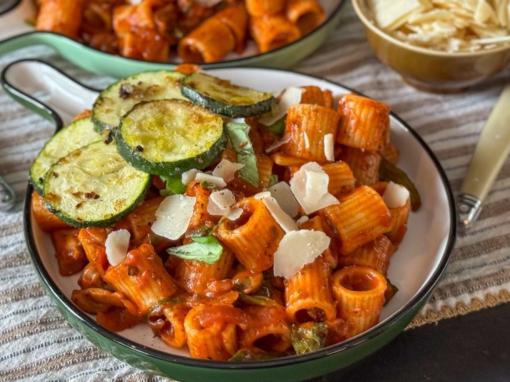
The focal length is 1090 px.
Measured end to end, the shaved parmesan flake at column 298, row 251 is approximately 27 mm.
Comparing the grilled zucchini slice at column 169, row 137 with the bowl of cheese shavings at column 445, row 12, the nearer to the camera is the grilled zucchini slice.
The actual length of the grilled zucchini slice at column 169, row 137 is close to 50 mm.
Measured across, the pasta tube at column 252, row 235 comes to 27 mm.
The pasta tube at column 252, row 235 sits 477 mm from the camera.
